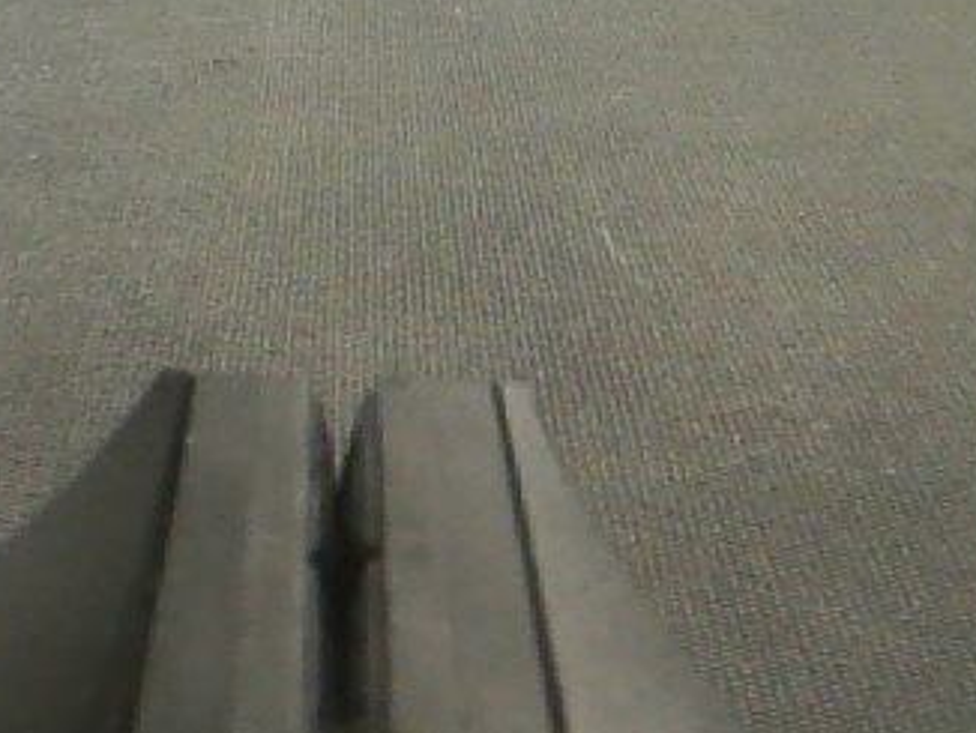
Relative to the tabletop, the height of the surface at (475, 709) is 14 centimeters.
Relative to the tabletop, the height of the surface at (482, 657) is 14 centimeters.
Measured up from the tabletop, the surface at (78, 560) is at 14 centimeters.
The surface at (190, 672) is 14 centimeters above the tabletop.
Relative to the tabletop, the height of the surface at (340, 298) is 0 centimeters.
